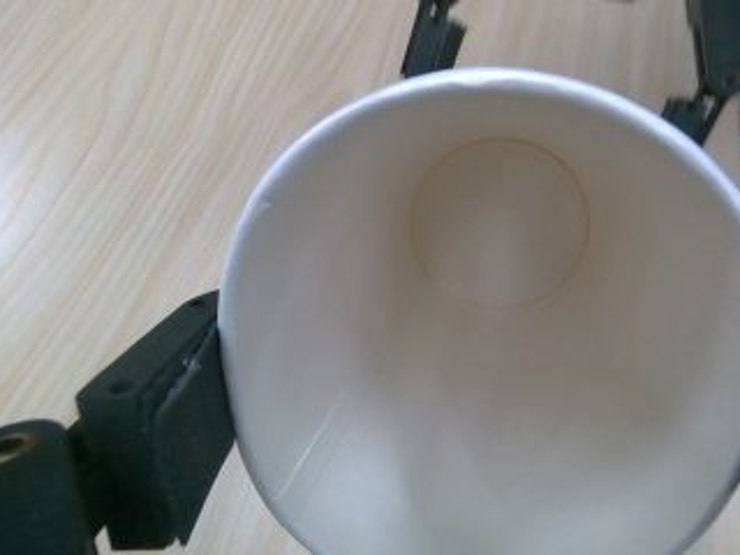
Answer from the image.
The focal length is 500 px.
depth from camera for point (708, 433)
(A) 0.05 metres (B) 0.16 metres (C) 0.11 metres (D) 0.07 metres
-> D
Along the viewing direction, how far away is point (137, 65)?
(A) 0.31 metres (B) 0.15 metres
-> A
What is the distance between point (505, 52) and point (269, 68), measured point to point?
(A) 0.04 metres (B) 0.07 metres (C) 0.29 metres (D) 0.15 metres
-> D
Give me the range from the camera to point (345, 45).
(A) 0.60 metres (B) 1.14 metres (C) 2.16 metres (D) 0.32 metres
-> D
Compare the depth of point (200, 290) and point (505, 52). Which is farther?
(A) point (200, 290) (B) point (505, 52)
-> B
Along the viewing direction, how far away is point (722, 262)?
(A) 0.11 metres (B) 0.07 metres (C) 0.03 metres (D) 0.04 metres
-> B
